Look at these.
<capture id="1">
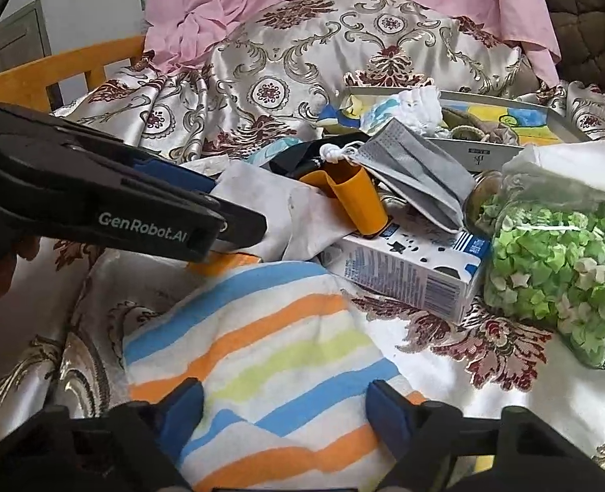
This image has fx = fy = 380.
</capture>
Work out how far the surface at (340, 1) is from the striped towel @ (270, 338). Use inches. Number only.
29.4
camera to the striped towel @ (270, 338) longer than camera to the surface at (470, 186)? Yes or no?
No.
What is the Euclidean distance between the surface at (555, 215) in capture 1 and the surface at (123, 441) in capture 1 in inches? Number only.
10.1
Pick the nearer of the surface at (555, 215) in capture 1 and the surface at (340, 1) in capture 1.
surface at (555, 215) in capture 1
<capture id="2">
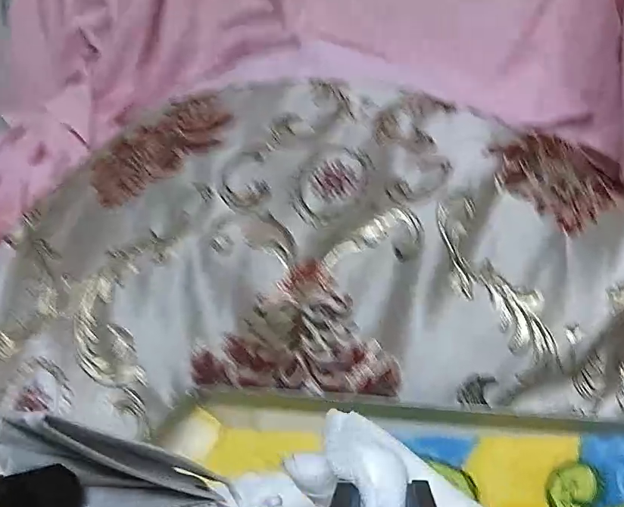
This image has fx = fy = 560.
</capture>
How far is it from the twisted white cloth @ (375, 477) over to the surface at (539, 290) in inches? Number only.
10.9
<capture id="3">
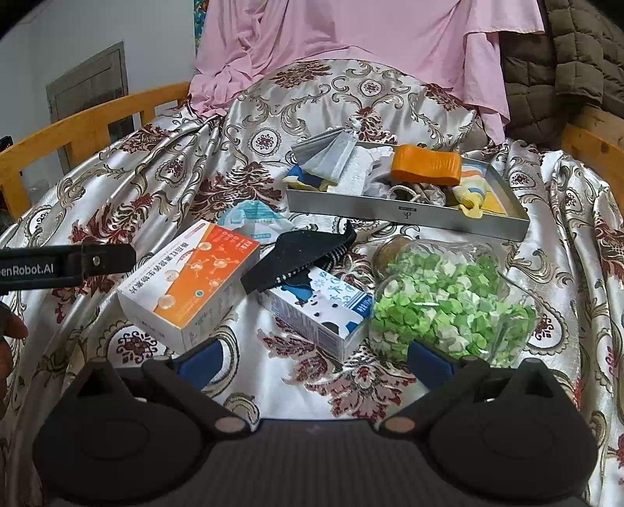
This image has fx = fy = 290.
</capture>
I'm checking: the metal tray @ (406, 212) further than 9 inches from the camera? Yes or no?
Yes.
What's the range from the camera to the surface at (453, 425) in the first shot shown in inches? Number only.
3.0
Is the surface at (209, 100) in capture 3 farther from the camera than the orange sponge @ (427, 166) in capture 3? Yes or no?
Yes.
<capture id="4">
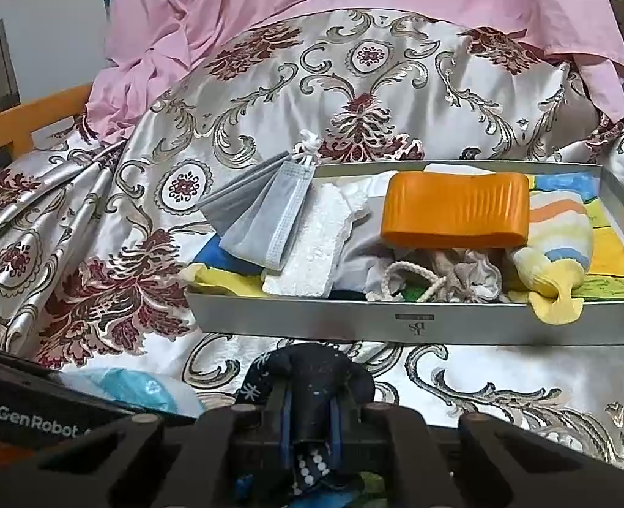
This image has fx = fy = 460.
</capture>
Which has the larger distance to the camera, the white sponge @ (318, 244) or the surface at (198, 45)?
surface at (198, 45)
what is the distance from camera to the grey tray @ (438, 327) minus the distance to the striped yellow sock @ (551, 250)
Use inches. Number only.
1.4
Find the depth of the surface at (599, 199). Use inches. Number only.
15.1
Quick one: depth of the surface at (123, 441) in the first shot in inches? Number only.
2.6
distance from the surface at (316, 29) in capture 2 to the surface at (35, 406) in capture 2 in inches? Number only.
22.5
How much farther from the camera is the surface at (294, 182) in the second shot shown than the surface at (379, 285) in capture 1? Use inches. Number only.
8.1
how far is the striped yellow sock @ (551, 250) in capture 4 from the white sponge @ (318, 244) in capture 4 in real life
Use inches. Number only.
6.3
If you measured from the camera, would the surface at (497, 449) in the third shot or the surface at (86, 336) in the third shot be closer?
surface at (497, 449) in the third shot
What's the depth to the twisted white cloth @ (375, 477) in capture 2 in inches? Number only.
4.8
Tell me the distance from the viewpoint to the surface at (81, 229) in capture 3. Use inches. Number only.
10.0
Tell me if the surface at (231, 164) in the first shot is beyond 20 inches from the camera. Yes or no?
No.
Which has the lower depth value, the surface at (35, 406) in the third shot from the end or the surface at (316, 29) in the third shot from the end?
surface at (35, 406) in the third shot from the end
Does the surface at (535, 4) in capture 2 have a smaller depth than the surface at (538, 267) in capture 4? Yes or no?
No.
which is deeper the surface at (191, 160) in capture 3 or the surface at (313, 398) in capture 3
surface at (191, 160) in capture 3
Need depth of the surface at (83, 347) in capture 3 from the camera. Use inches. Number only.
6.2
